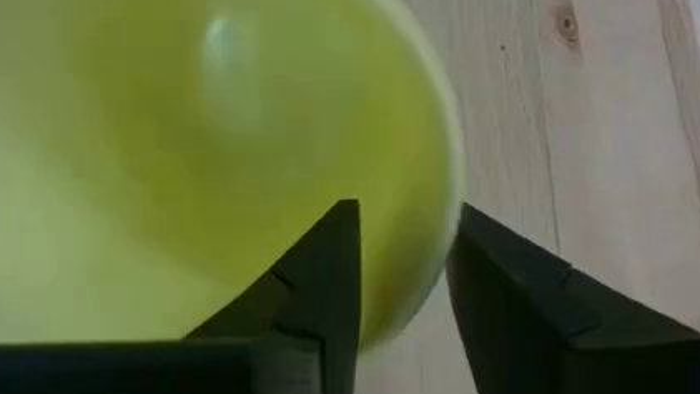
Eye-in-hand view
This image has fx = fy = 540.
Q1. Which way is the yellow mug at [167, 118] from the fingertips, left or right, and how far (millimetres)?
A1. left by 62

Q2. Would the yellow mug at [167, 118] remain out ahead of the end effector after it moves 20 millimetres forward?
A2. Yep

